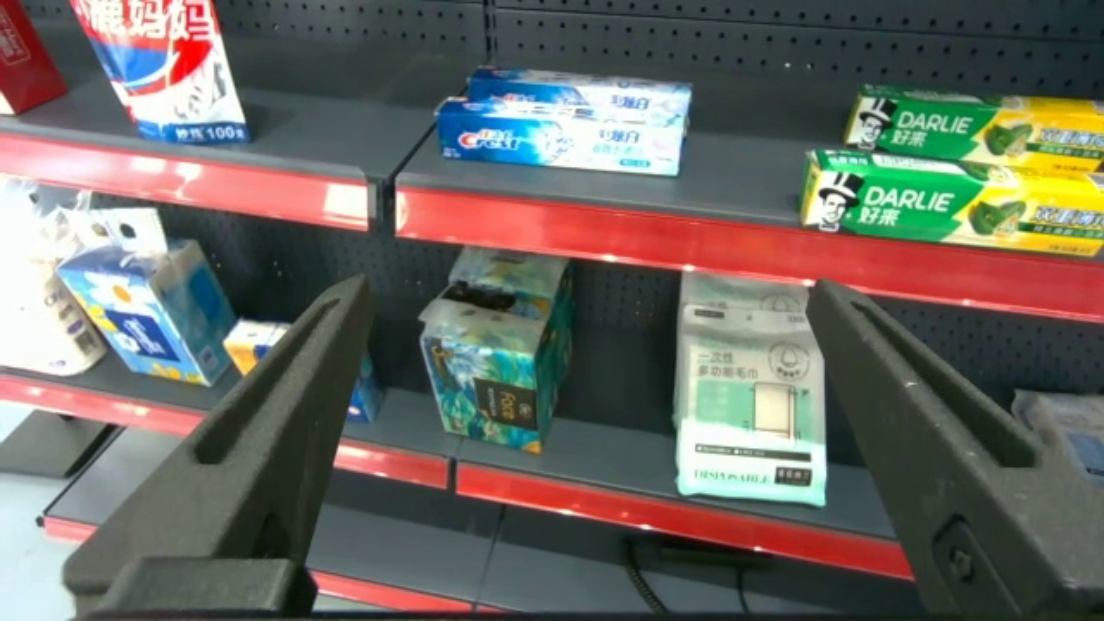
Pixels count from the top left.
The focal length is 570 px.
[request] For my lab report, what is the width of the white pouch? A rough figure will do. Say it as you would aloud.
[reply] One hundred seventy-three millimetres
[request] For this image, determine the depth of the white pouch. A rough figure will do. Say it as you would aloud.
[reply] Six hundred eighty-seven millimetres
